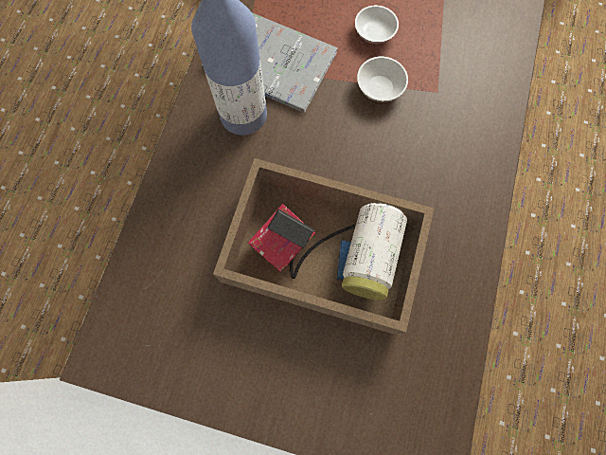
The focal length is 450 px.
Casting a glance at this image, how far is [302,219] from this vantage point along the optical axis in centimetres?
78.2

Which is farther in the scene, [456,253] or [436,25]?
[436,25]

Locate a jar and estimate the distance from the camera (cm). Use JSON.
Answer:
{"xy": [374, 251], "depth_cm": 66.6}

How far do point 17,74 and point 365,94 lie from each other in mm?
1792

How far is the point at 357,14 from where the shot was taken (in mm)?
875

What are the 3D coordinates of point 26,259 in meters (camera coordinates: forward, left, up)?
(1.713, 1.050, -0.121)

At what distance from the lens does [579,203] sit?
5.889 feet

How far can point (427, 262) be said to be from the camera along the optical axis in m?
0.766

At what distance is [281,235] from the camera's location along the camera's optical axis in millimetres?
693

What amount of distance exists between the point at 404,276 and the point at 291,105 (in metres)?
0.376

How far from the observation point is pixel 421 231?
0.703 metres

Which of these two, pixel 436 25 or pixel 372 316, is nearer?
pixel 372 316

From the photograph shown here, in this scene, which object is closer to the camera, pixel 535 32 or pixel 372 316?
pixel 372 316

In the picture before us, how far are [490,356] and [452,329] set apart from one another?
1038 millimetres

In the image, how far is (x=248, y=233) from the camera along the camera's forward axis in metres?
0.774

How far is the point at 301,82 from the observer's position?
84.6 cm

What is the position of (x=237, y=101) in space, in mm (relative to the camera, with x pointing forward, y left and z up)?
(723, 106, 201)

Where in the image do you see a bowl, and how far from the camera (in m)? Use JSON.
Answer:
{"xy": [376, 24], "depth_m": 0.895}

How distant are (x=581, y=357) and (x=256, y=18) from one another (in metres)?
1.595

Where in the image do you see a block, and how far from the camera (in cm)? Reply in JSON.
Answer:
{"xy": [291, 228], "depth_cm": 69.2}
